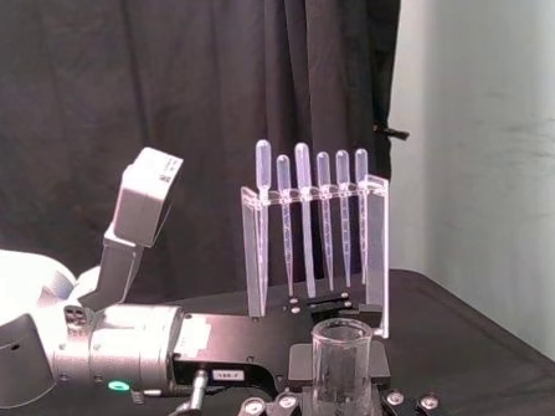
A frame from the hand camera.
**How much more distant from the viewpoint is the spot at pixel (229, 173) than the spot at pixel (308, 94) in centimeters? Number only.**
23.5

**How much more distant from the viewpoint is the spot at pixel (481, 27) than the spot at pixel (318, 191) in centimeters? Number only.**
45.4

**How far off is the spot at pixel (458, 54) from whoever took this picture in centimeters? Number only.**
110.2

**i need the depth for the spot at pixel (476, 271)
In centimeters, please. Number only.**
114.6

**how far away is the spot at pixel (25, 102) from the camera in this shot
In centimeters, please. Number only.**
116.3

